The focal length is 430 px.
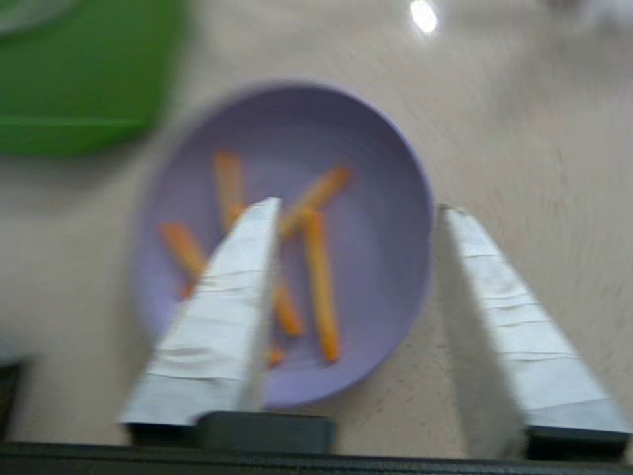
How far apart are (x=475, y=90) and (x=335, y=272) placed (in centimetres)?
14.1

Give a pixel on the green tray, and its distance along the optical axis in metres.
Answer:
(56, 72), 0.317 metres

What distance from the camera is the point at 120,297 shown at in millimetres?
288

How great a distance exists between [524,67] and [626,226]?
10.8 centimetres

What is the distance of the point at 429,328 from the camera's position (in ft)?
0.84

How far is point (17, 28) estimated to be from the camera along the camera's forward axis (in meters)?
0.33

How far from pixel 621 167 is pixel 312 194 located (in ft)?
0.59

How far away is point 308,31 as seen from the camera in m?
0.28

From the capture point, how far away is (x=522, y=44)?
25.5cm

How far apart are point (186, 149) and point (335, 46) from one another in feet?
0.39

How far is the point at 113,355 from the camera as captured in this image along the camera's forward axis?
28.3 cm

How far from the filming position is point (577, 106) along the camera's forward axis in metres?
0.24

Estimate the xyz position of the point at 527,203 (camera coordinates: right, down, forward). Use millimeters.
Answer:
(122, -20, 244)

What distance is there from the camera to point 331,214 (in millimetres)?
279

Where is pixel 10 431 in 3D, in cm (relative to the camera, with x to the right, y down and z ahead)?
(-20.9, 13.2, 28.5)
